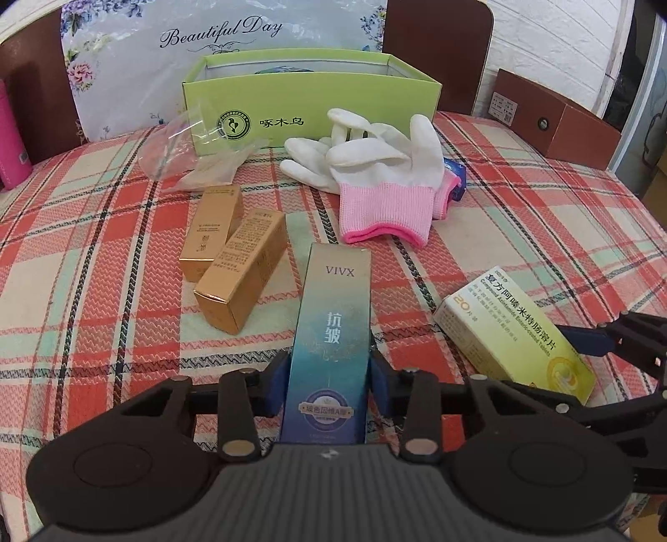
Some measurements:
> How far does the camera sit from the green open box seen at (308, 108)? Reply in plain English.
The range from the camera to the green open box seen at (308, 108) is 11.2 in.
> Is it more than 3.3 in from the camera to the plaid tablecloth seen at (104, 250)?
yep
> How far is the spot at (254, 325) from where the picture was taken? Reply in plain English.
In camera coordinates, the spot at (254, 325) has a depth of 7.2 in.
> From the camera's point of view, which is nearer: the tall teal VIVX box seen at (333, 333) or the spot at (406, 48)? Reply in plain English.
In the depth comparison of the tall teal VIVX box seen at (333, 333) and the spot at (406, 48), the closer one is the tall teal VIVX box seen at (333, 333).
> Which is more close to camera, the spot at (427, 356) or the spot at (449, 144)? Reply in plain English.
Between the spot at (427, 356) and the spot at (449, 144), the one that comes first in depth is the spot at (427, 356).
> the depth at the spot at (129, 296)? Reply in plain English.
The spot at (129, 296) sits 7.3 in from the camera.
